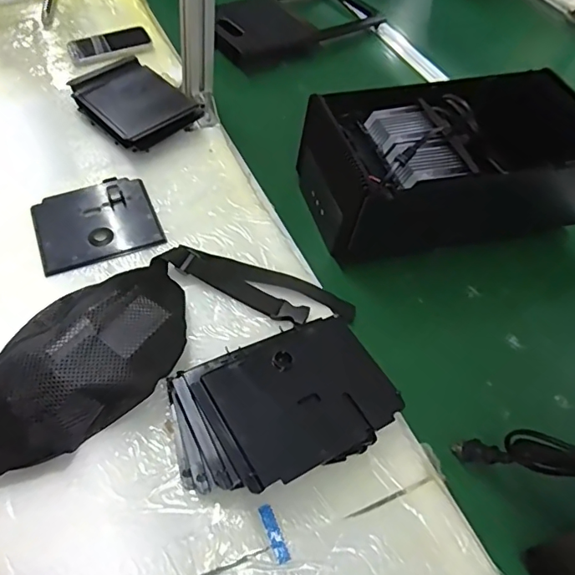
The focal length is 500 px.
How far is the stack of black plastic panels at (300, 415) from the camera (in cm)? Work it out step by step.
Edges: (179, 470), (393, 385)
Actual span ≈ 23.0 cm
Span in pixels = √((393 − 179)² + (470 − 385)²) = 230 px
Distance from the camera = focal length × actual span / span in pixels = 500 × 23.0 / 230 = 50.0 cm
